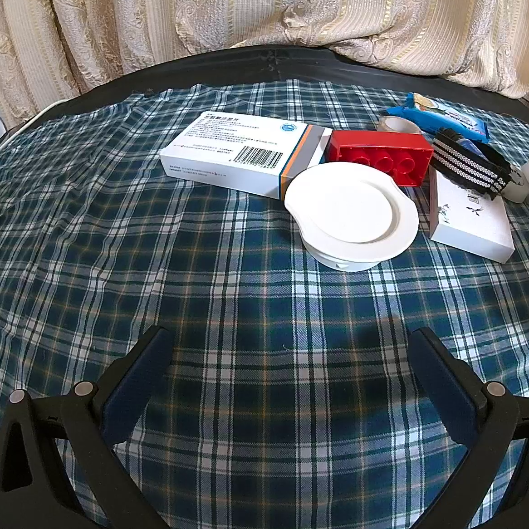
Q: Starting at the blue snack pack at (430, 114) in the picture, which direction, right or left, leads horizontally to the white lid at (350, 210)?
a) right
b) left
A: b
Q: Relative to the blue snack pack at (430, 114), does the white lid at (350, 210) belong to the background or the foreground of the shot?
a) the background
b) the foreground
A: b
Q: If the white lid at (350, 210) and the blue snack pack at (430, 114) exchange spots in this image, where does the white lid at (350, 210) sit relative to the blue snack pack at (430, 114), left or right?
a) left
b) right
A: b
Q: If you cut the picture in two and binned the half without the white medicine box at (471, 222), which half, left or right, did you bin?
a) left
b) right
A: a
